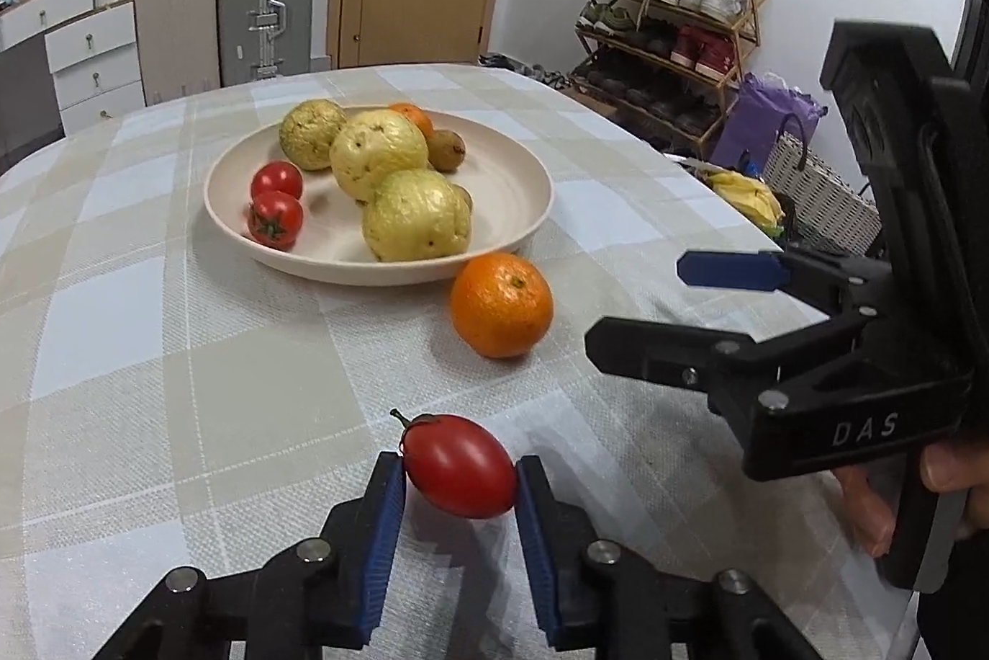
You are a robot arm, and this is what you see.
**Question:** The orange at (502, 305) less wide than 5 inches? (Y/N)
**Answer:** Y

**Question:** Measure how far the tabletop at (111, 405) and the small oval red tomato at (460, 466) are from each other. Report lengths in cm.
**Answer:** 17.4 centimeters

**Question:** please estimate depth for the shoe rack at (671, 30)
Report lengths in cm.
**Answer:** The shoe rack at (671, 30) sits about 139.3 centimeters away.

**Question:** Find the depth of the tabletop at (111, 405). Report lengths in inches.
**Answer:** Depth: 6.4 inches.

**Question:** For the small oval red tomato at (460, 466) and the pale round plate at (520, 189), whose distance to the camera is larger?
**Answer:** Probably the pale round plate.

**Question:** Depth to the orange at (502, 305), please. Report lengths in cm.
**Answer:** 18.7 centimeters from the camera.

